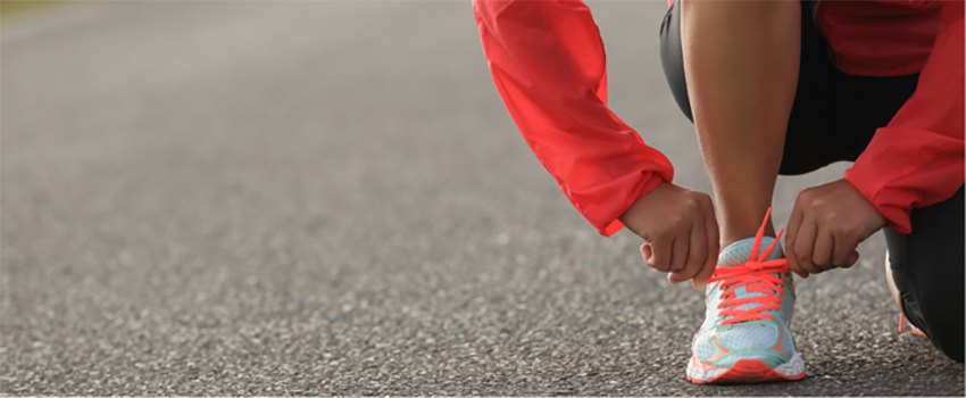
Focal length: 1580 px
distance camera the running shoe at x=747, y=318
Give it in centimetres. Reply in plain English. The camera sees the running shoe at x=747, y=318 at a depth of 109.7 cm.
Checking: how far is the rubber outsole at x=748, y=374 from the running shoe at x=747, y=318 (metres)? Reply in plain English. The rubber outsole at x=748, y=374 and the running shoe at x=747, y=318 are 0.040 m apart.
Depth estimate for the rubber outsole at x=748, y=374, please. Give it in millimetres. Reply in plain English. Looking through the camera, the rubber outsole at x=748, y=374 is about 1083 mm away.
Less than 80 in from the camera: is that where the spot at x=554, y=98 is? yep
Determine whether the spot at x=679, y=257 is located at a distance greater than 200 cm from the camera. nope
